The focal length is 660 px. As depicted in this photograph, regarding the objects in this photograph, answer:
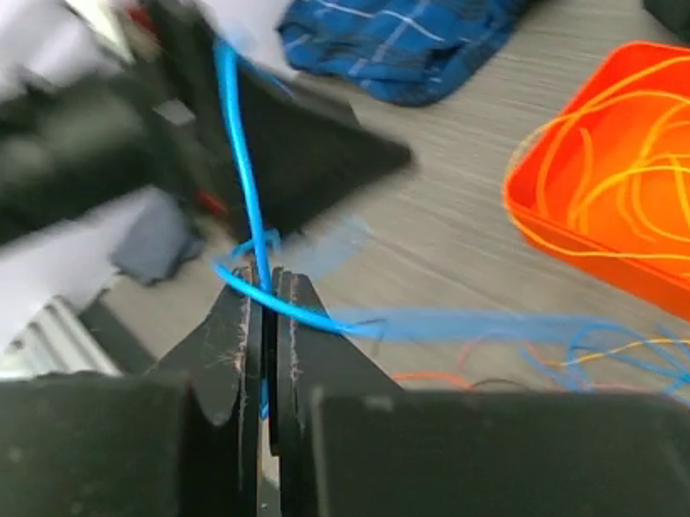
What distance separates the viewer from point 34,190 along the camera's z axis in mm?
234

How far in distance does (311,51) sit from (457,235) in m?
0.334

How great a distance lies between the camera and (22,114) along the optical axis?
23.5cm

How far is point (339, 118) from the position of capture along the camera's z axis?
254 millimetres

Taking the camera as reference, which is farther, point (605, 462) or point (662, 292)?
point (662, 292)

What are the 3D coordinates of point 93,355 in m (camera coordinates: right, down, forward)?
(-0.287, 0.110, 0.736)

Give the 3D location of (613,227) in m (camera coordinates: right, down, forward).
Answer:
(0.210, -0.025, 0.533)

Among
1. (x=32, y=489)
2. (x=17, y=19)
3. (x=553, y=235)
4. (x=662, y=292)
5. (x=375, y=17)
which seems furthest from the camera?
(x=375, y=17)

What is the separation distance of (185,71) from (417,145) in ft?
1.589

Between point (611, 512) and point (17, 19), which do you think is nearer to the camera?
point (611, 512)

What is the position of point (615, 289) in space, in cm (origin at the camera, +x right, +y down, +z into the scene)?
(20.1, 2.2, 51.1)

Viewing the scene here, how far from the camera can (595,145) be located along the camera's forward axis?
0.581m

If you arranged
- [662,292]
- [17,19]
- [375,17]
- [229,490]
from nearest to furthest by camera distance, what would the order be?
[229,490] < [662,292] < [17,19] < [375,17]

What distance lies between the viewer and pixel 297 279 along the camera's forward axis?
0.136 metres

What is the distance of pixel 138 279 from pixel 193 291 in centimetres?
8.7

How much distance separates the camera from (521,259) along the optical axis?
56.0cm

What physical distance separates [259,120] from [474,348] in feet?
1.150

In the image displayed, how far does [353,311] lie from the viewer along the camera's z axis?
60.9 centimetres

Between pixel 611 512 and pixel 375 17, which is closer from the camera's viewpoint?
pixel 611 512

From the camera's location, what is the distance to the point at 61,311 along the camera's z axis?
806 millimetres

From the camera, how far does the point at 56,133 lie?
0.235 m

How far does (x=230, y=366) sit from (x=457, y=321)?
18.95 inches

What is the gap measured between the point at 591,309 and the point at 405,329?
0.149 meters
